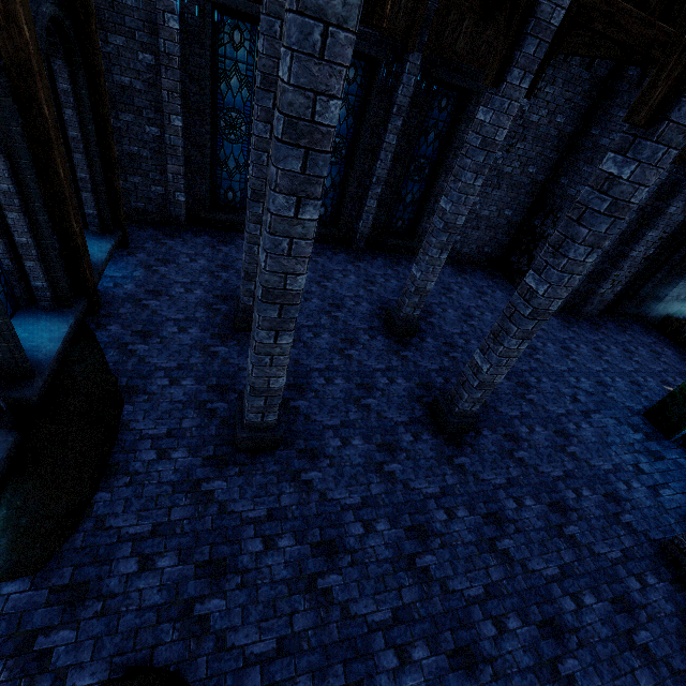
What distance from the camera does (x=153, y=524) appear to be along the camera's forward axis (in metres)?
4.57

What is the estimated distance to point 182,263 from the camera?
30.5 ft

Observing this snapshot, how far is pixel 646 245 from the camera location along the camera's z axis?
11375 mm

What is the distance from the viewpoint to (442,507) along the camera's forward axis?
19.1 feet

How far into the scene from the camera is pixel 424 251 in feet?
26.0

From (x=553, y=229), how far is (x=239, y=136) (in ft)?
36.1

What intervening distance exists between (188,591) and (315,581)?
1.57m

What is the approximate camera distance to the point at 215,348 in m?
7.24

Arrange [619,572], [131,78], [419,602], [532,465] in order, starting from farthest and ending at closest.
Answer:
[131,78]
[532,465]
[619,572]
[419,602]

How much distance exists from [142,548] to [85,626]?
0.83 metres

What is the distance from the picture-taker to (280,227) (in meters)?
3.35

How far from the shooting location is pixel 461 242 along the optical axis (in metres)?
13.6

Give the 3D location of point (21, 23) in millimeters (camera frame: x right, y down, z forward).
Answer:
(-3981, -3968, 4254)

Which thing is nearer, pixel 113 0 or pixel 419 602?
pixel 419 602

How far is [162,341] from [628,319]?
17297 millimetres

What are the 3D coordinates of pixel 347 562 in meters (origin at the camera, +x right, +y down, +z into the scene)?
(0.07, 3.08, 4.82)

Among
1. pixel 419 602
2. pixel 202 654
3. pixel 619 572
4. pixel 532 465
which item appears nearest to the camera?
pixel 202 654

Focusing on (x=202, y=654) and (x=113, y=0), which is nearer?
(x=202, y=654)

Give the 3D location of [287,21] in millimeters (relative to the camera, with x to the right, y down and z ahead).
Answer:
(-400, -2323, 2482)

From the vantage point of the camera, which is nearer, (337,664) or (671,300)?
(337,664)

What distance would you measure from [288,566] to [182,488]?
74.0 inches

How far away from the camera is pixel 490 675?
4262 mm

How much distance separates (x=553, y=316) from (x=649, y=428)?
16.1ft
